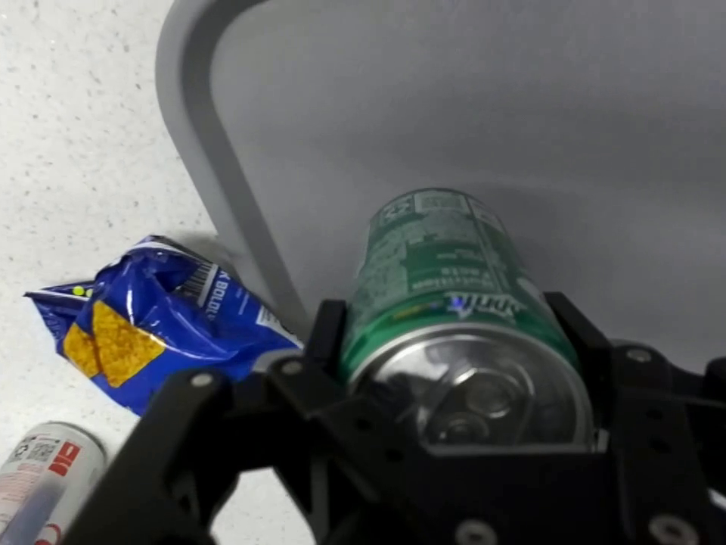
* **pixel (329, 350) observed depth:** 5.3 in
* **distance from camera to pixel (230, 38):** 9.4 in
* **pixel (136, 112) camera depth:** 10.2 in
